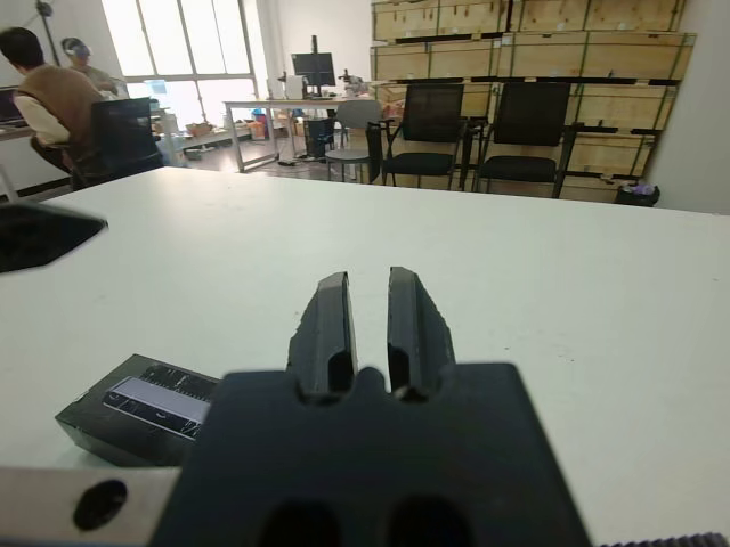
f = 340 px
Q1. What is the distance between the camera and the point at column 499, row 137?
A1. 233.8 cm

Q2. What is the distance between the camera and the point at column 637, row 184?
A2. 224.8 cm

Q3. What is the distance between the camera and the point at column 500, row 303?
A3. 31.6 cm

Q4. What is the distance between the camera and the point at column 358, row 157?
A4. 237.2 cm

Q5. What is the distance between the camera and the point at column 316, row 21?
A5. 390.0 cm

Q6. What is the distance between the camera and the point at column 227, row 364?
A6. 25.3 cm

